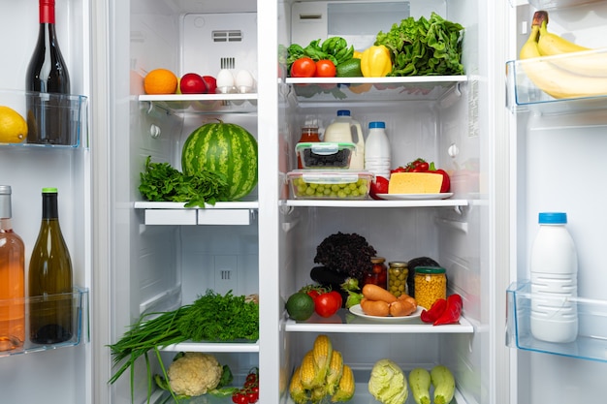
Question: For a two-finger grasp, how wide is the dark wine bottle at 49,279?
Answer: About 0.09 metres.

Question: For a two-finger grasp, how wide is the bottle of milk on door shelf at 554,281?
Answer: About 0.08 metres.

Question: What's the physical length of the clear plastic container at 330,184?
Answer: About 0.19 metres.

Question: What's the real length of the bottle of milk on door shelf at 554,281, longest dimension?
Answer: About 0.24 metres.

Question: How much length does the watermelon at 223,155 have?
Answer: About 0.19 metres.

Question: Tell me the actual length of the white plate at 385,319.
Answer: About 0.16 metres.

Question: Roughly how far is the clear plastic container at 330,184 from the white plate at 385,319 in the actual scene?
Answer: About 0.33 metres.

